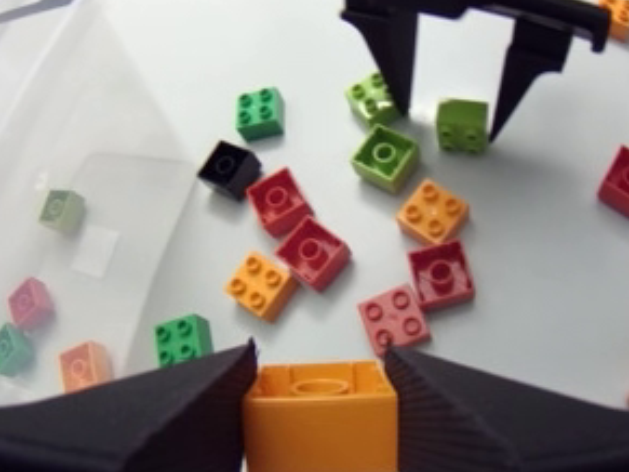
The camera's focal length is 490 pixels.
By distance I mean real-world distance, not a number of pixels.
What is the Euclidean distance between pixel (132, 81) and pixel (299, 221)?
approximately 13.7 cm
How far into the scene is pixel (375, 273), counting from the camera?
approximately 29.3 cm
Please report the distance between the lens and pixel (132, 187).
approximately 29.2 cm
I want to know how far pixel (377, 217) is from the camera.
approximately 30.7 cm
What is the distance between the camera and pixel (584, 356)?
approximately 23.8 cm
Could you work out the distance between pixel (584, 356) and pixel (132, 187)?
approximately 28.7 cm
